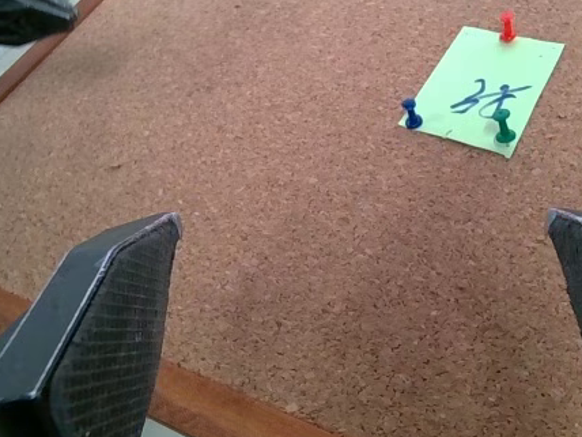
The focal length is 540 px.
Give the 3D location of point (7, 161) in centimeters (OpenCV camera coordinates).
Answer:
(-15.3, -3.1, 29.5)

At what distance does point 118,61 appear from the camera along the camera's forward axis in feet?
1.072

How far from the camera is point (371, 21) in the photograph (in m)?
0.284

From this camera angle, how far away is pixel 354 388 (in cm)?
17.5

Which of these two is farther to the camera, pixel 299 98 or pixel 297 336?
pixel 299 98

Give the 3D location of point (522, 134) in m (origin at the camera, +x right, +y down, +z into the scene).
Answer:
(0.096, -0.035, 0.215)

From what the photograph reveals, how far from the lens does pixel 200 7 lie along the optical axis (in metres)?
0.340

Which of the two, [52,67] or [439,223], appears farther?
[52,67]

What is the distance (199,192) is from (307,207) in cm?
5.4

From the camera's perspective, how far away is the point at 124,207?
9.88 inches

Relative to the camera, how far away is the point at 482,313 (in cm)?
17.8

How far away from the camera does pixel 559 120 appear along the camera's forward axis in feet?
0.700

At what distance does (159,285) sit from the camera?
0.303 feet

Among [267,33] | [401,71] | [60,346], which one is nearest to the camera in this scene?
[60,346]

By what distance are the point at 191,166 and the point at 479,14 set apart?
0.165 m

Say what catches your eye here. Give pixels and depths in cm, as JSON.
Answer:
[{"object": "red pin", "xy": [507, 26], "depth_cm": 24.5}, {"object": "blue pin", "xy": [411, 112], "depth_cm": 23.2}, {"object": "green pin", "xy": [502, 132], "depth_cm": 21.4}]

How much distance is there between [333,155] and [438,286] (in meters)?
0.078

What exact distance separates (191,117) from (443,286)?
15.8 cm
